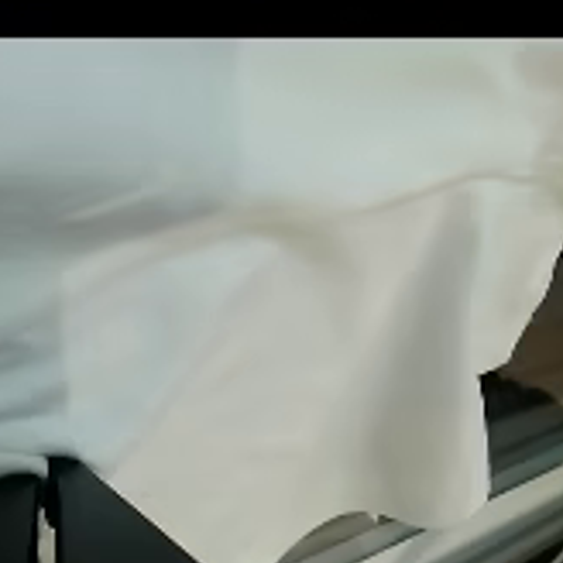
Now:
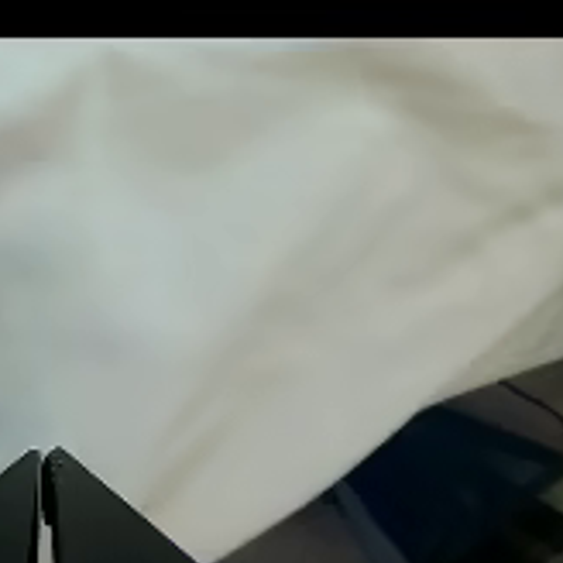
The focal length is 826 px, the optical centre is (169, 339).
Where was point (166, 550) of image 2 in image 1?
on the gripper
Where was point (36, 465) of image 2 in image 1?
on the gripper
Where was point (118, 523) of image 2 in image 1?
on the gripper
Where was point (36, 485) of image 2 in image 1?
on the gripper
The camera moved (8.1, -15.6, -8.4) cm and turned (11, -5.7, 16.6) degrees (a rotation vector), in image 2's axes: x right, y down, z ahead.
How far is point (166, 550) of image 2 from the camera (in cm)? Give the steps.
Match in image 1: it moves with the camera, so can't triangulate
Depth by eye ≈ 11.6 cm
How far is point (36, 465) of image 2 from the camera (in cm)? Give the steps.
Match in image 1: it moves with the camera, so can't triangulate
Depth by eye ≈ 15.1 cm
